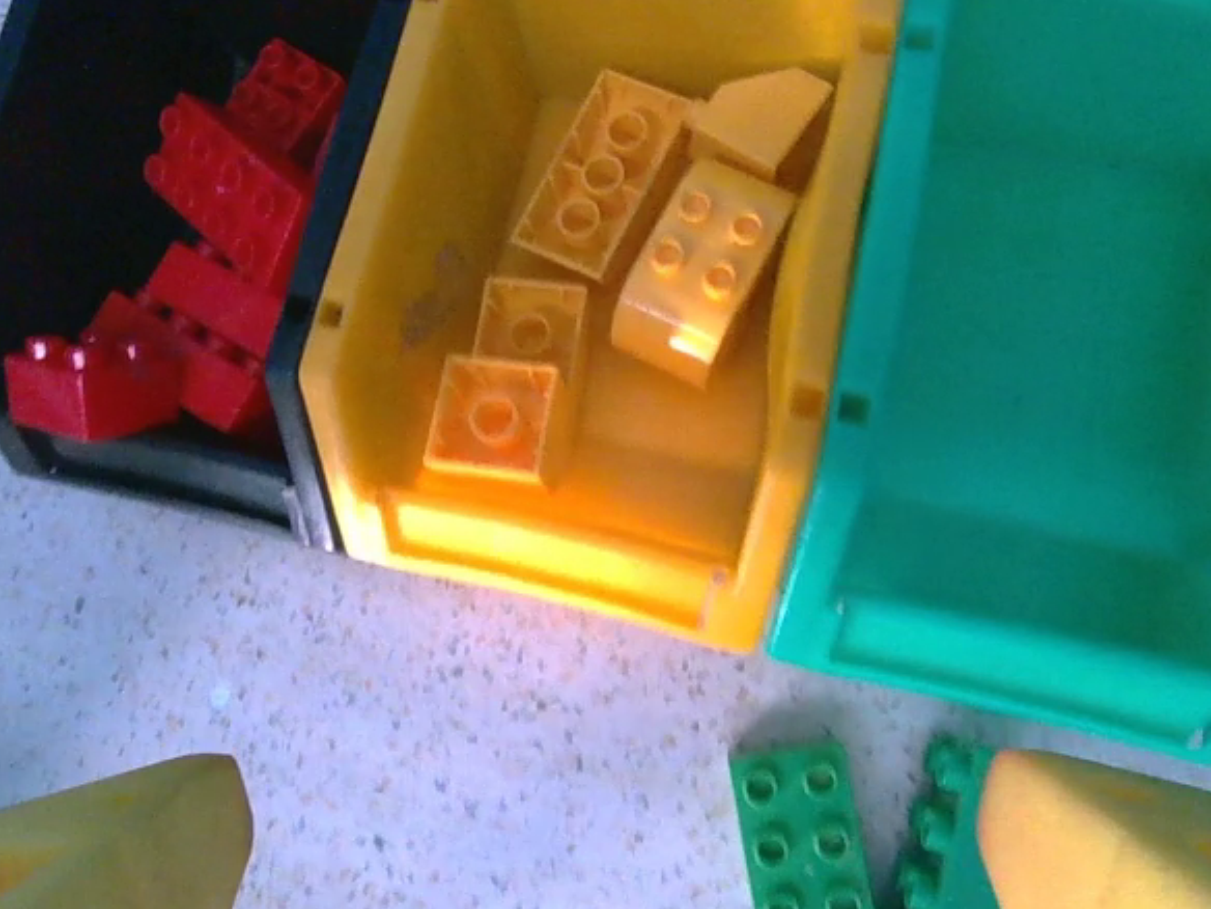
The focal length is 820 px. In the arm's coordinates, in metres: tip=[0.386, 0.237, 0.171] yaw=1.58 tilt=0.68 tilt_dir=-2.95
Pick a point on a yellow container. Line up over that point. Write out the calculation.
Yellow container: at (701, 486)
Spot straight below the gripper: (684, 713)
Offset right in the image: about 0.008 m
Offset up in the image: about 0.068 m
Image right, in the arm's axes = (cos(yaw), sin(yaw)) = (cos(1.58), sin(1.58)) = (-0.009, 1.000)
Image up, in the arm's axes = (-sin(yaw), cos(yaw)) = (-1.000, -0.009)
Move = offset right * image right + offset up * image up = 0.008 * (-0.009, 1.000) + 0.068 * (-1.000, -0.009) = (-0.068, 0.007) m
New position = tip + move = (0.386, 0.237) + (-0.068, 0.007) = (0.318, 0.244) m
Distance to move = sqrt((-0.068)^2 + 0.007^2) = 0.068 m
Already lined up (within 0.02 m)? 0.068 >= 0.02, so no
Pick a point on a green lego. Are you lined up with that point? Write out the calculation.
Green lego: at (793, 795)
Spot straight below the gripper: (684, 713)
Offset right in the image: about 0.030 m
Offset up in the image: about -0.020 m
Image right, in the arm's axes = (cos(yaw), sin(yaw)) = (cos(1.58), sin(1.58)) = (-0.009, 1.000)
Image up, in the arm's axes = (-sin(yaw), cos(yaw)) = (-1.000, -0.009)
Move = offset right * image right + offset up * image up = 0.030 * (-0.009, 1.000) + (-0.020) * (-1.000, -0.009) = (0.020, 0.030) m
New position = tip + move = (0.386, 0.237) + (0.020, 0.030) = (0.406, 0.267) m
Distance to move = sqrt(0.020^2 + 0.030^2) = 0.036 m
Lined up (within 0.02 m)? 0.036 >= 0.02, so no
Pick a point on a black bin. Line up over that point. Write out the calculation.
Black bin: at (50, 221)
Spot straight below the gripper: (684, 713)
Offset right in the image: about -0.184 m
Offset up in the image: about 0.148 m
Image right, in the arm's axes = (cos(yaw), sin(yaw)) = (cos(1.58), sin(1.58)) = (-0.009, 1.000)
Image up, in the arm's axes = (-sin(yaw), cos(yaw)) = (-1.000, -0.009)
Move = offset right * image right + offset up * image up = -0.184 * (-0.009, 1.000) + 0.148 * (-1.000, -0.009) = (-0.146, -0.185) m
New position = tip + move = (0.386, 0.237) + (-0.146, -0.185) = (0.240, 0.052) m
Distance to move = sqrt((-0.146)^2 + (-0.185)^2) = 0.236 m
Already lined up (within 0.02 m)? 0.236 >= 0.02, so no
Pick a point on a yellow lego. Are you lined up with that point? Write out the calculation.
Yellow lego: at (714, 237)
Spot straight below the gripper: (684, 713)
Offset right in the image: about 0.014 m
Offset up in the image: about 0.130 m
Image right, in the arm's axes = (cos(yaw), sin(yaw)) = (cos(1.58), sin(1.58)) = (-0.009, 1.000)
Image up, in the arm's axes = (-sin(yaw), cos(yaw)) = (-1.000, -0.009)
Move = offset right * image right + offset up * image up = 0.014 * (-0.009, 1.000) + 0.130 * (-1.000, -0.009) = (-0.130, 0.013) m
New position = tip + move = (0.386, 0.237) + (-0.130, 0.013) = (0.256, 0.250) m
Distance to move = sqrt((-0.130)^2 + 0.013^2) = 0.131 m
Lined up (within 0.02 m)? 0.131 >= 0.02, so no
